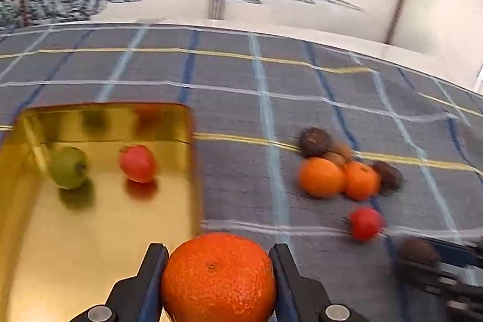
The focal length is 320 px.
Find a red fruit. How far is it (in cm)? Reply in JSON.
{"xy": [138, 166], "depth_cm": 27.1}
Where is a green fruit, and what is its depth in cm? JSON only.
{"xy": [66, 163], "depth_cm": 25.3}
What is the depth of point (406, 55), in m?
0.653
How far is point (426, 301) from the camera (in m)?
0.219
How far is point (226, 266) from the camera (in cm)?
9.6
